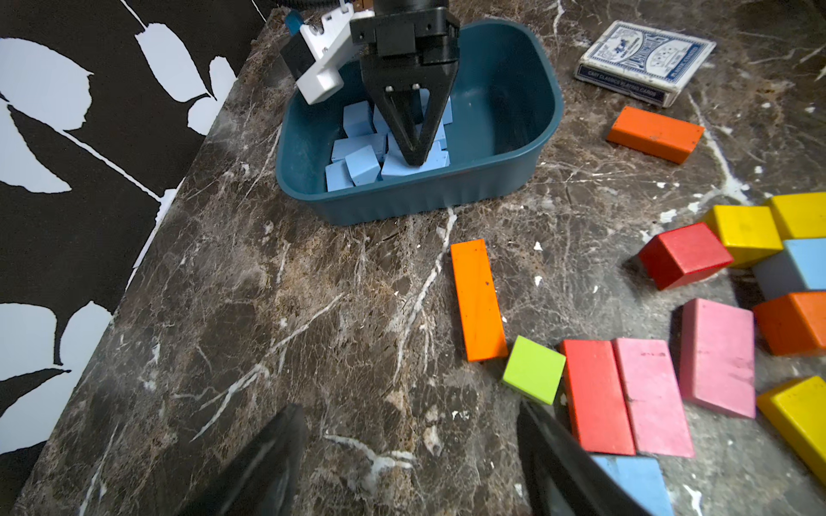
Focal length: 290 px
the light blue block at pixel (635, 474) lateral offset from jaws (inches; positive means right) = 5.1
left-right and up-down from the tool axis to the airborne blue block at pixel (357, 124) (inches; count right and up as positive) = [-2.1, 2.3]
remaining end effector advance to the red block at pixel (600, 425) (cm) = 4.8
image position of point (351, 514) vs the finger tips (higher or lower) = lower
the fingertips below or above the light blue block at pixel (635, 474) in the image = above
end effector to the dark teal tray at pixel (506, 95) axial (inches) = 11.2
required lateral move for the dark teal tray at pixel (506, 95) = right
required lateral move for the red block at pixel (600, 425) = right
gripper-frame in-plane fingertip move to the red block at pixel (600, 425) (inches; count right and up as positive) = [4.6, -3.1]
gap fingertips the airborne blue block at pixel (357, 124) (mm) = 290
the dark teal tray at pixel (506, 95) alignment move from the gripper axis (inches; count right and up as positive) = [4.2, 3.4]
